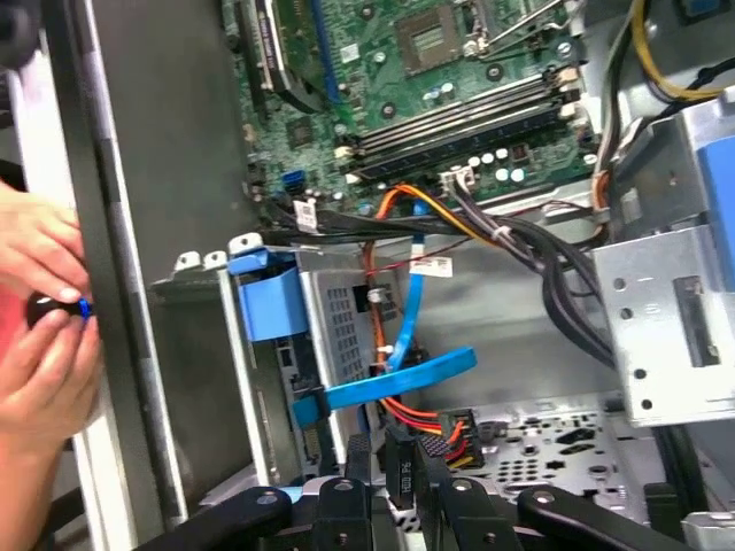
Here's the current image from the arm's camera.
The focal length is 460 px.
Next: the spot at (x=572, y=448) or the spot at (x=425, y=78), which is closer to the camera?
spot at (x=572, y=448)

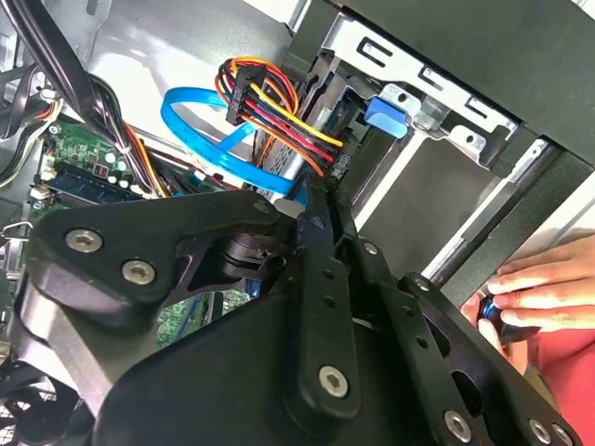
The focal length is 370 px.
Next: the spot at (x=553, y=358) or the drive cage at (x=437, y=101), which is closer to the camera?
drive cage at (x=437, y=101)

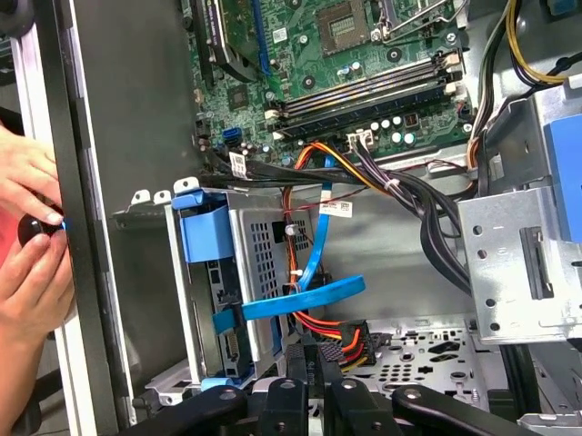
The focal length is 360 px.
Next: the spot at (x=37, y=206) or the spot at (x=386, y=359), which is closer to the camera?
spot at (x=386, y=359)

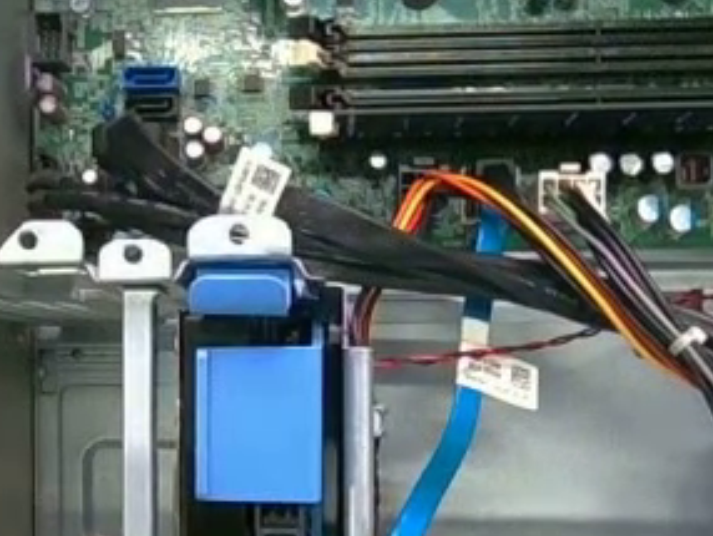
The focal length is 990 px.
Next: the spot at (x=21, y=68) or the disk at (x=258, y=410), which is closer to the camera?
disk at (x=258, y=410)

